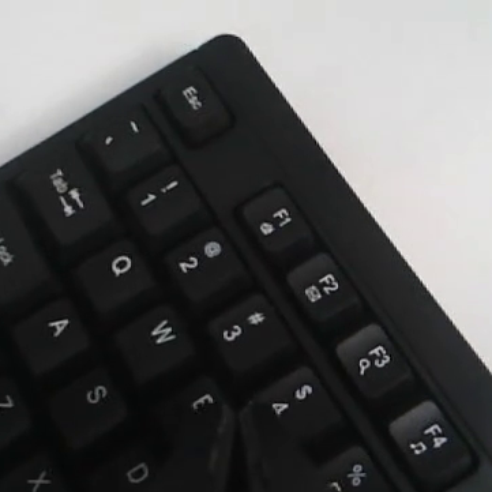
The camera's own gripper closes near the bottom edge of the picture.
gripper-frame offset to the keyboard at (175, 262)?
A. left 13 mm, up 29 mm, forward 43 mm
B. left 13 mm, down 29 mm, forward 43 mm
A. left 13 mm, up 29 mm, forward 43 mm
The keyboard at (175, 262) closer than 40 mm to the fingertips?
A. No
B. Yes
A. No
